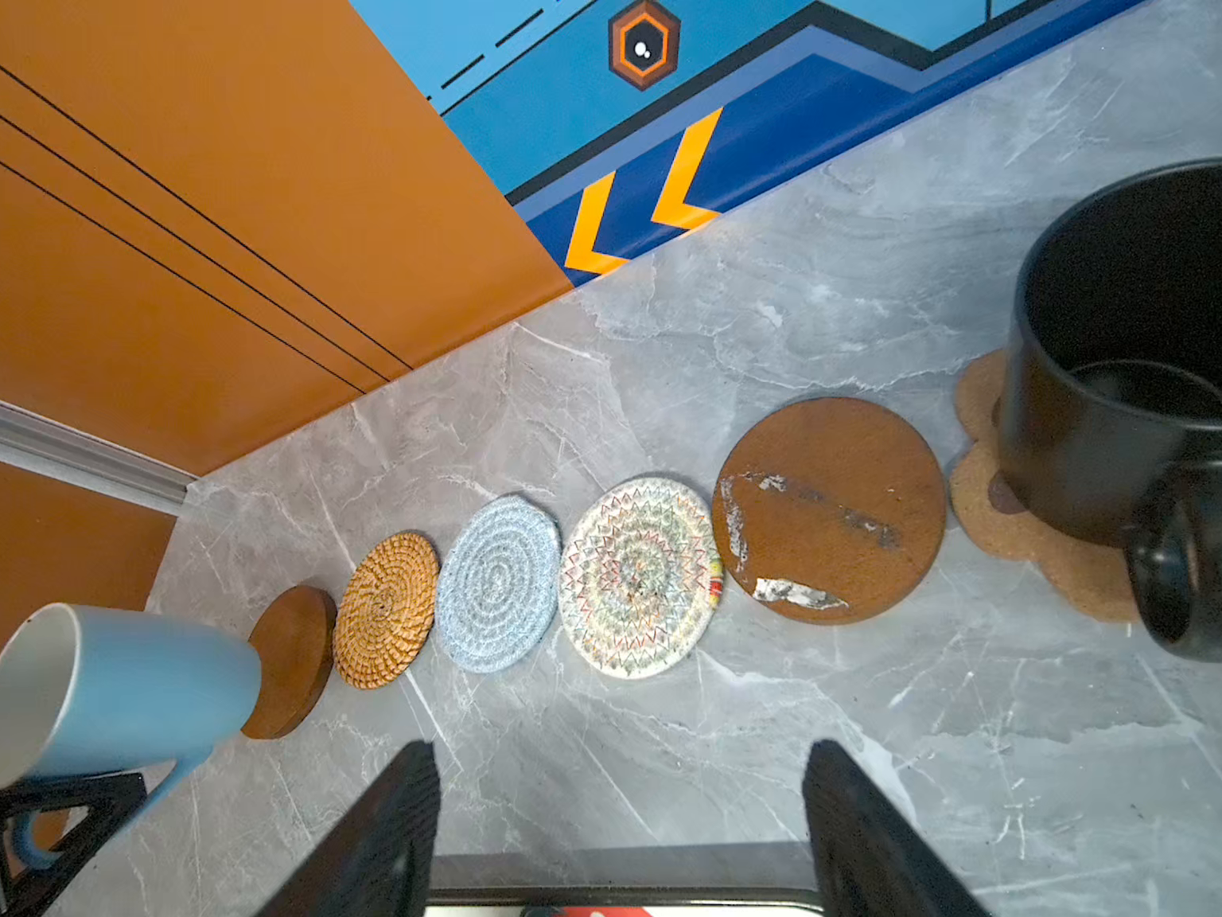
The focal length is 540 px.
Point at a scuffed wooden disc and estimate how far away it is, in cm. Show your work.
Location: (830, 508)
Edge pixels: (711, 511), (946, 511)
Apparent size = 946 - 711 = 235 px
Actual size ≈ 10.8 cm
Distance = focal length × actual size / apparent size = 540 × 10.8 / 235 = 24.8 cm
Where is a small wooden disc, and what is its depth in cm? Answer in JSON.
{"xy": [291, 661], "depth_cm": 41.7}
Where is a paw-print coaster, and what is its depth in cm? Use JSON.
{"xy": [1041, 554], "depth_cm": 21.6}
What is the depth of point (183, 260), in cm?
43.6
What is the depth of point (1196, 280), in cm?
18.0
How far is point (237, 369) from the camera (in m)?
0.547
